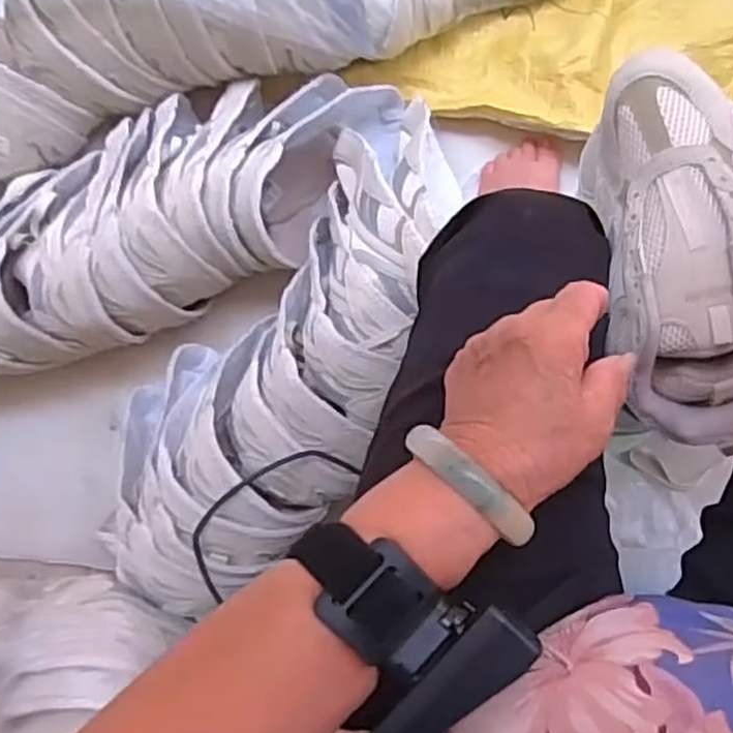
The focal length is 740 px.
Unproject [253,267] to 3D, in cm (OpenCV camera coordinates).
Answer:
(-9.3, -9.7, 79.5)

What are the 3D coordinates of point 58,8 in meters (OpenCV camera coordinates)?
(-0.258, -0.327, 0.797)

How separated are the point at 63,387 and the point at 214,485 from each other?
26.9 cm

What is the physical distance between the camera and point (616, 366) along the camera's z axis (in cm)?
33.1

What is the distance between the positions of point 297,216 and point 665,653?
64.4 centimetres

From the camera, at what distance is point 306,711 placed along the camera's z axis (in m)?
0.273

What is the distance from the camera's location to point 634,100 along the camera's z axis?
41.7 centimetres

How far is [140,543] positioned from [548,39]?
0.658 metres

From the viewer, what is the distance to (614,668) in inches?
11.90

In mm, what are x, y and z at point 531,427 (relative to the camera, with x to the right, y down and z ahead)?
(70, 25, 291)

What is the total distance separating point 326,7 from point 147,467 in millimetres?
465

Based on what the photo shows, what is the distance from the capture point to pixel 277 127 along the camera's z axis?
771 mm

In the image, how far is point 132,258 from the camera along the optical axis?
75.0 centimetres

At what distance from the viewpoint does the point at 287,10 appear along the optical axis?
0.752 m

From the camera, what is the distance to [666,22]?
2.629 feet

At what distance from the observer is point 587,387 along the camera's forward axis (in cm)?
31.8

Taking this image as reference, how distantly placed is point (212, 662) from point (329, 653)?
40 millimetres

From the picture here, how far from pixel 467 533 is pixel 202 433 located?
45.2cm
